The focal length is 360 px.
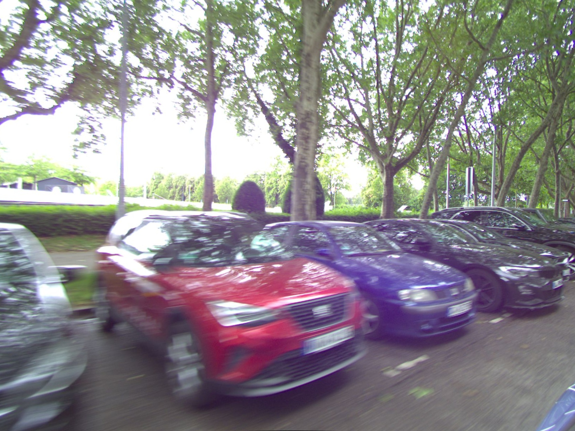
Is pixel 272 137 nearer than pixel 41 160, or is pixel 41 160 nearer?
pixel 272 137

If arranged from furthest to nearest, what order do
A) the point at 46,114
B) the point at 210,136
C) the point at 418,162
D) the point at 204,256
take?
the point at 418,162 → the point at 210,136 → the point at 46,114 → the point at 204,256

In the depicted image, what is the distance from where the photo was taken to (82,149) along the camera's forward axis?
17694 mm

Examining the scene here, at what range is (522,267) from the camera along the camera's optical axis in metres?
5.29

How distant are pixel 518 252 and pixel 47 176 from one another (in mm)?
73150

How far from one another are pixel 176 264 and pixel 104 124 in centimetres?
1502

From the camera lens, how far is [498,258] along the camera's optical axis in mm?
5435

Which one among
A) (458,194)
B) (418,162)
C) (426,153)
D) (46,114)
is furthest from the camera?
(458,194)

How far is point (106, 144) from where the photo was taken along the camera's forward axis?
17.6 m

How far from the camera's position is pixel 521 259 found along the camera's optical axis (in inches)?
212

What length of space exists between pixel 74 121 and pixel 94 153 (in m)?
2.10

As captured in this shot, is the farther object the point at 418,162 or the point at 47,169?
the point at 47,169

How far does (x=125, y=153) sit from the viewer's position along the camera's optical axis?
13.4 metres

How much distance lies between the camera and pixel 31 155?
58555 millimetres

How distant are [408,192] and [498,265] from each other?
229 ft

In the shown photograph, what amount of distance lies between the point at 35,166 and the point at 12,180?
50.4ft

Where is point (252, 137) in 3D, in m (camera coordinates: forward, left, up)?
(25.48, 2.45, 5.37)

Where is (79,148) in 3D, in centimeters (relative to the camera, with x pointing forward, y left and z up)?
(1780, 1029, 319)

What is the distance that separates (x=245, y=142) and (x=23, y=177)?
64400 millimetres

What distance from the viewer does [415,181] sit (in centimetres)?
7187

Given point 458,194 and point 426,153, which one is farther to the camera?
point 458,194

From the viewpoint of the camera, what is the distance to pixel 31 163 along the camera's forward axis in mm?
60372

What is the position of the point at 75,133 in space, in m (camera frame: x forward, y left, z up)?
(16.68, 9.83, 3.68)
